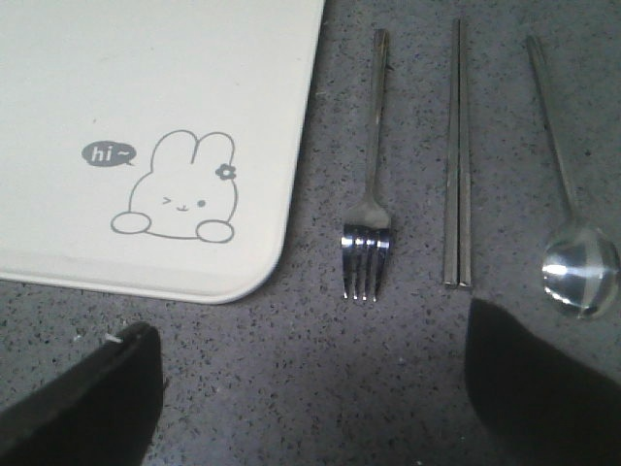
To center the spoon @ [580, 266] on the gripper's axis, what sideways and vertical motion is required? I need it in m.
right 0.133 metres and down 0.035 metres

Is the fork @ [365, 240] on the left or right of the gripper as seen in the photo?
right

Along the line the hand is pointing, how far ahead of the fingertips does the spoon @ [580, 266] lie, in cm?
12.1 centimetres

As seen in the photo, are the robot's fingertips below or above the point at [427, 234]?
below

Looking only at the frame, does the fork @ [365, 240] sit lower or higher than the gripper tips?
higher

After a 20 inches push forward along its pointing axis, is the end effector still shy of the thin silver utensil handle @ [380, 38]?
no

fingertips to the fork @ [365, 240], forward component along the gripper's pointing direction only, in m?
0.134 metres

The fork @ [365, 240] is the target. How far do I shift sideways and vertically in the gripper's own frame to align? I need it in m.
right 0.026 metres and down 0.026 metres

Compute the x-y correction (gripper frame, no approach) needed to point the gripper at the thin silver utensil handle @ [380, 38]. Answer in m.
right 0.044 metres and up 0.073 metres

